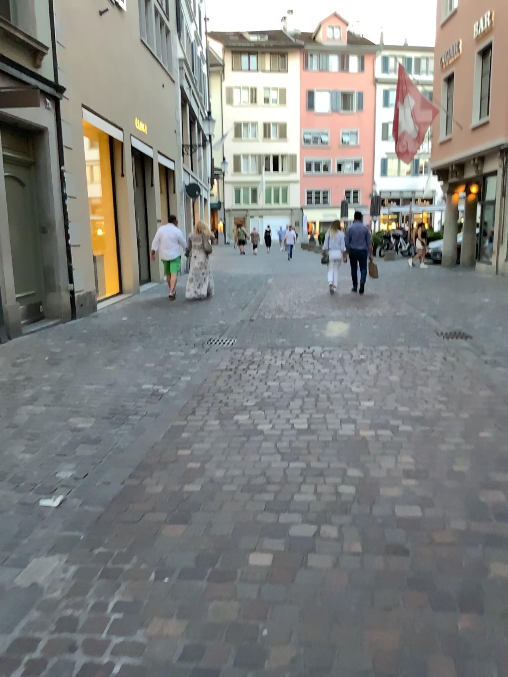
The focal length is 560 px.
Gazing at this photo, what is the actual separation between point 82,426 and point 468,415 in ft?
8.80

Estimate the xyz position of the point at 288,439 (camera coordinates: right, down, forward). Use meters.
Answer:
(0.23, 0.69, 3.59)

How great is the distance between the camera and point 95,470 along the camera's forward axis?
3.23 meters

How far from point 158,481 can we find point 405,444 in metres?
1.49

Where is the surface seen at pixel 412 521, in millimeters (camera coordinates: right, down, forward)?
(716, 851, 2527)

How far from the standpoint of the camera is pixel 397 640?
5.86ft

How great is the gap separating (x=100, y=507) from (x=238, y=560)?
0.87 m

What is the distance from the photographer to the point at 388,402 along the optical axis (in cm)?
419

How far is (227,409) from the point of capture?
4.20 meters

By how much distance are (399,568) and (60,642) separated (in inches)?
48.8

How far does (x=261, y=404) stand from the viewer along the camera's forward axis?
4.27 m

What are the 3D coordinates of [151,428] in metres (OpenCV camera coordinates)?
(-0.71, 0.68, 3.91)

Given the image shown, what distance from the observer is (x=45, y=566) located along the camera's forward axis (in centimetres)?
229

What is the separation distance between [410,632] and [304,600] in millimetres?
368

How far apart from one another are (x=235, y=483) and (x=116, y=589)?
0.99m

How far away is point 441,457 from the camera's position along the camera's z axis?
10.5ft

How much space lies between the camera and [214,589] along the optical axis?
6.80 ft

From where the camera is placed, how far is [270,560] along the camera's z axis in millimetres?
2242
